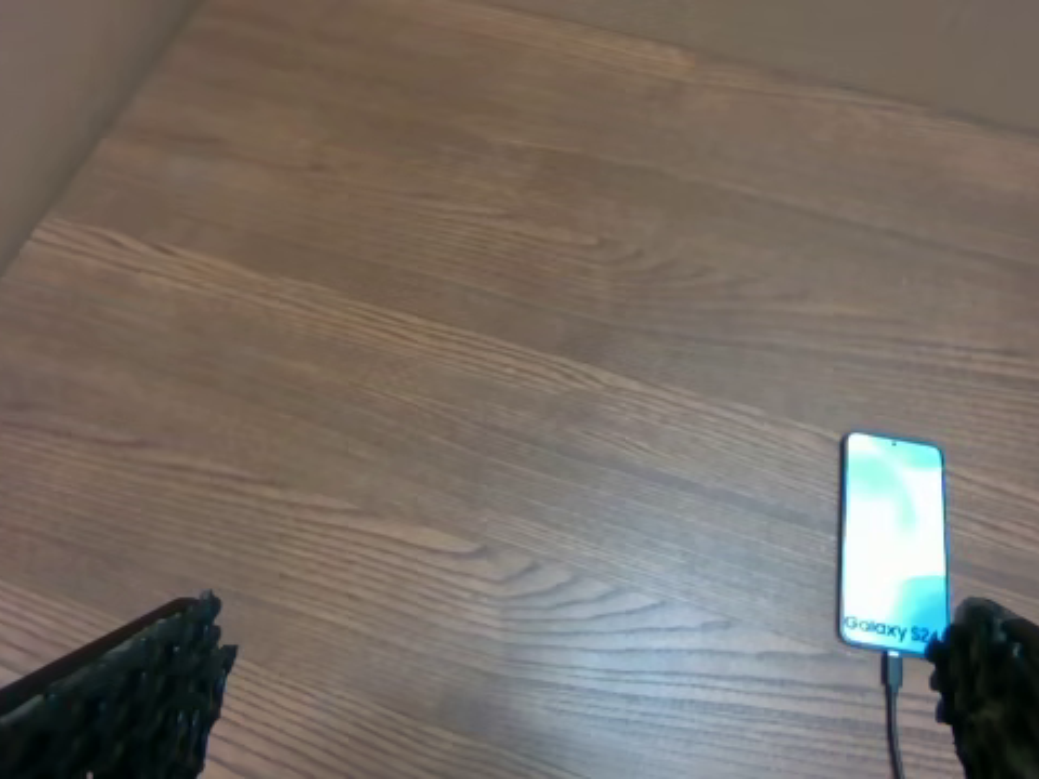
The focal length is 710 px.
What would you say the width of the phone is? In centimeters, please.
Around 7.8 cm across.
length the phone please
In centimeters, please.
It measures roughly 15.6 cm.
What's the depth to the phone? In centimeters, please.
51.1 cm, roughly.
